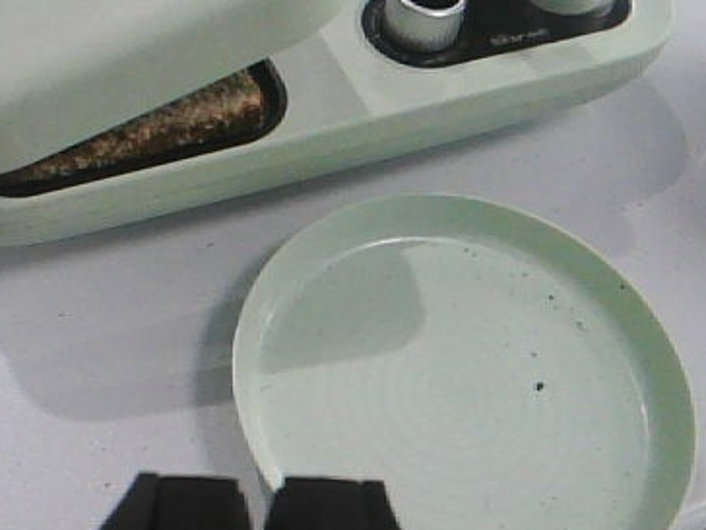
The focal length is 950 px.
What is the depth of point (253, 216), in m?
0.427
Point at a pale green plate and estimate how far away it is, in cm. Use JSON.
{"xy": [435, 344], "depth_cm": 39.7}
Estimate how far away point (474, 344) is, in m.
0.399
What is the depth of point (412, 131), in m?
0.405
